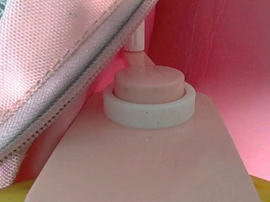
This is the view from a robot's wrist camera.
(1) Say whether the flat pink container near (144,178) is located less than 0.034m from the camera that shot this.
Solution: No
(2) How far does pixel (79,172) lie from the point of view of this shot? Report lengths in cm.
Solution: 7.0cm from the camera.
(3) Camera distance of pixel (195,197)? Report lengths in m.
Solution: Approximately 0.061m.
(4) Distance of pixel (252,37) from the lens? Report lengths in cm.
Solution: It's roughly 17.1cm from the lens.
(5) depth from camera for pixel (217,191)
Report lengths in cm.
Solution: It's roughly 6.2cm from the lens.
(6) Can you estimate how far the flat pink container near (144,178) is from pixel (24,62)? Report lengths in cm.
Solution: Roughly 4.6cm.
